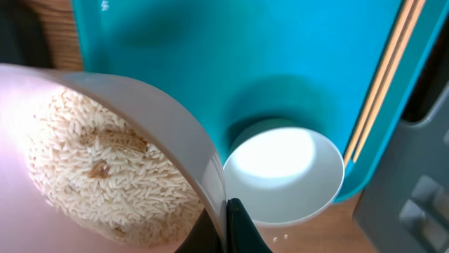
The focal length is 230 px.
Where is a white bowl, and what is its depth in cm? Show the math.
Location: (284, 171)
Opposite edges: (259, 226), (304, 129)
Size in pixels = √((304 - 259)² + (226 - 129)²) = 107 px
Real size ≈ 11.5 cm
Depth = focal length × real size / size in pixels = 230 × 11.5 / 107 = 24.7 cm
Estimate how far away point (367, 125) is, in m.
0.243
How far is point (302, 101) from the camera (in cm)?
23.4
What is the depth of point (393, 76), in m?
0.219
